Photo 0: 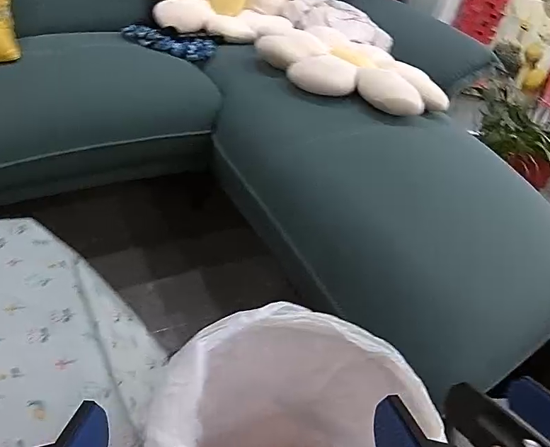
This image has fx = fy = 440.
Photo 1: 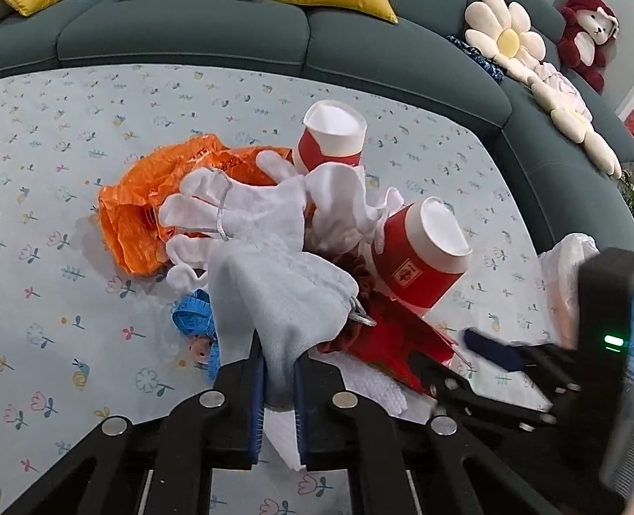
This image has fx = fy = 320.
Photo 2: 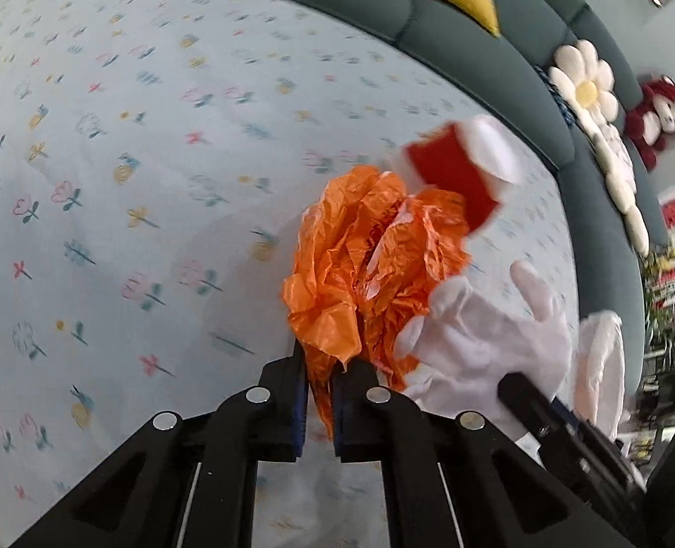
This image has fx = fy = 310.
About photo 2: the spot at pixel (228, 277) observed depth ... 153 mm
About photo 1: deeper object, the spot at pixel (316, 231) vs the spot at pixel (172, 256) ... The spot at pixel (316, 231)
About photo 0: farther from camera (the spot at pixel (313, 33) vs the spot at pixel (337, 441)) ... The spot at pixel (313, 33)
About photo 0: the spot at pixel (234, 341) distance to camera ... 358 mm
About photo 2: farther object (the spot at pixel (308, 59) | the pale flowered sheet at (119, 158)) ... The spot at pixel (308, 59)
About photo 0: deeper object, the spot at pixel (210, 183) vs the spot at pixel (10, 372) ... The spot at pixel (210, 183)
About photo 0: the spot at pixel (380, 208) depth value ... 691 mm
